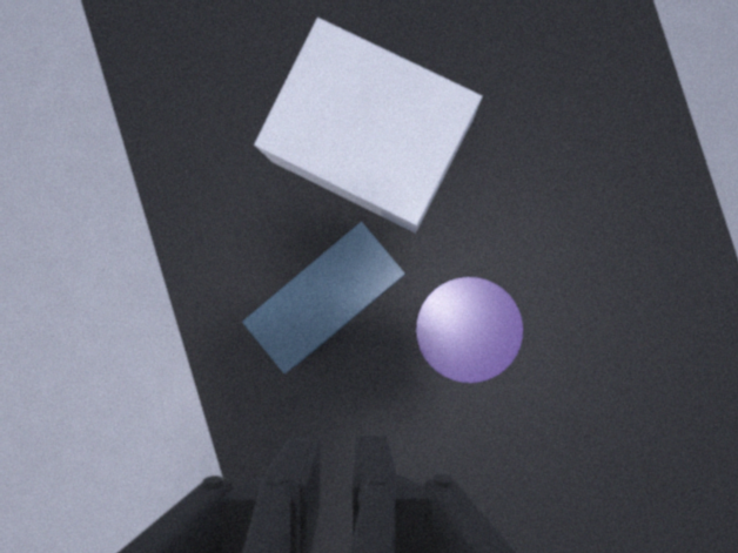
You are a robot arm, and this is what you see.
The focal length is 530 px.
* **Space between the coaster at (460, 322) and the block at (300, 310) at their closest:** 31 mm
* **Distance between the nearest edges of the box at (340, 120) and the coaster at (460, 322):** 56 mm
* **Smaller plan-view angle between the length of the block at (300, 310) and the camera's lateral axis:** 40°
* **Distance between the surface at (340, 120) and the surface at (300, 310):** 167 mm
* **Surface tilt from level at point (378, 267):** 0°
